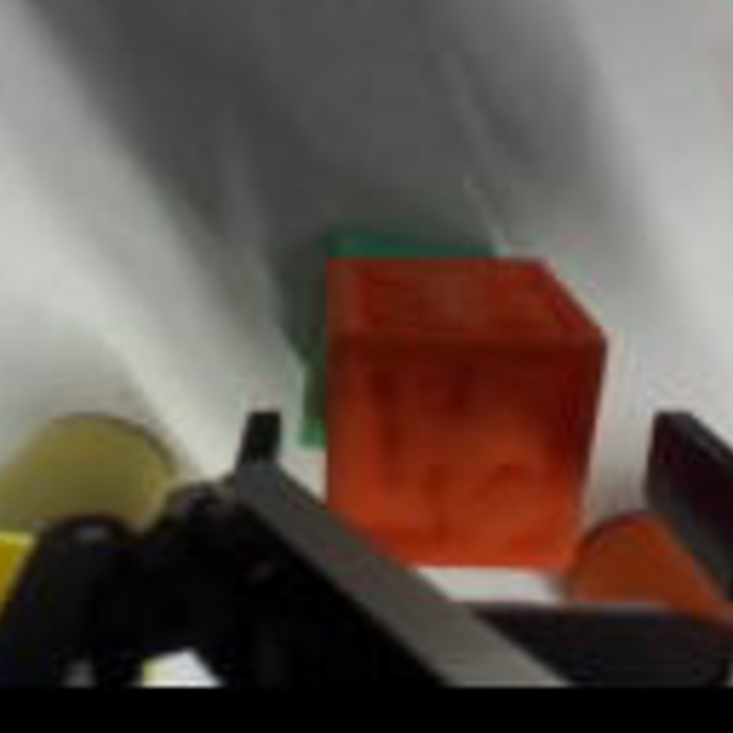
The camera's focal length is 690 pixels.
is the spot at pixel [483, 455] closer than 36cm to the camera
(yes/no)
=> Yes
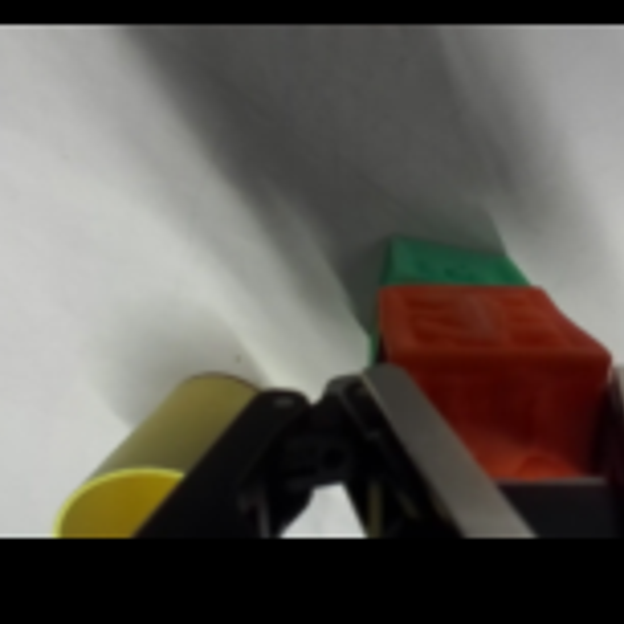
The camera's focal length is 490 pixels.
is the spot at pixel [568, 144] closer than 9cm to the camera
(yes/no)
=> No
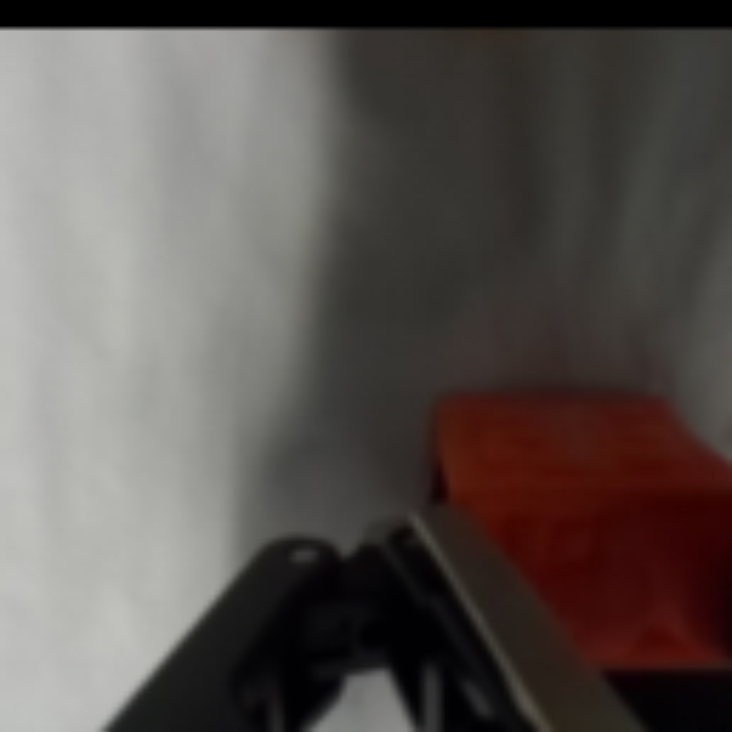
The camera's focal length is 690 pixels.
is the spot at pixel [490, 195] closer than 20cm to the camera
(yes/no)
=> Yes
